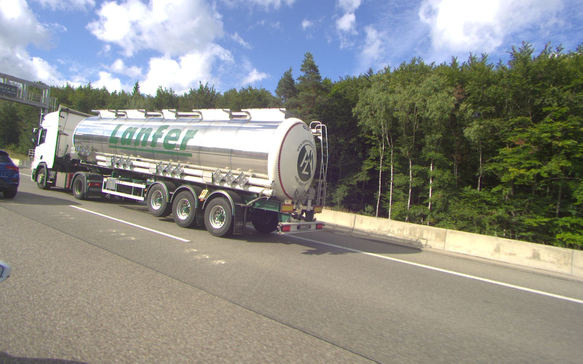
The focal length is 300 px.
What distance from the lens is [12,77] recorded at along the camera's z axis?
117ft

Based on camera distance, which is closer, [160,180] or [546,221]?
[160,180]

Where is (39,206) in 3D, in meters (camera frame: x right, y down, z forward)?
(-7.86, 0.49, 9.31)

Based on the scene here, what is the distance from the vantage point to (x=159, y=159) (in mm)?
9856

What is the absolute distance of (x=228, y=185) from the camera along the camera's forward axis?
8170 millimetres

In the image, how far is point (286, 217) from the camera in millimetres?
9182

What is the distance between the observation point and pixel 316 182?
7558 millimetres

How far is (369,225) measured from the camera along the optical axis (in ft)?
41.0

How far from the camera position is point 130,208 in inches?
457

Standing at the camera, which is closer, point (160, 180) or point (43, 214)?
point (43, 214)

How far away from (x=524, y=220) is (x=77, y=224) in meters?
32.0

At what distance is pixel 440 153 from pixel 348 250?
24708mm

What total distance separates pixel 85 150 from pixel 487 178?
3465 centimetres

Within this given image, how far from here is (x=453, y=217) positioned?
32583 millimetres

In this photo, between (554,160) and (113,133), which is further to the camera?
(554,160)

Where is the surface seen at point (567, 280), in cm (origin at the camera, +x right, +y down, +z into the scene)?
(787, 250, 859)

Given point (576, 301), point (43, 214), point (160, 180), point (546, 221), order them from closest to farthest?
point (576, 301) < point (43, 214) < point (160, 180) < point (546, 221)

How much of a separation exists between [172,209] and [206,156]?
2002 millimetres

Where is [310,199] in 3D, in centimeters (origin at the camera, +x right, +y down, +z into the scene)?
(44, 22, 771)

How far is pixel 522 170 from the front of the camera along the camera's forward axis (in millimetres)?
23430

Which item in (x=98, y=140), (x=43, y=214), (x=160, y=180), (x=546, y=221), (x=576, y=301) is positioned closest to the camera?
(x=576, y=301)

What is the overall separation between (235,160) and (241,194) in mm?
932

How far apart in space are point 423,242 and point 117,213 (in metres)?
10.8
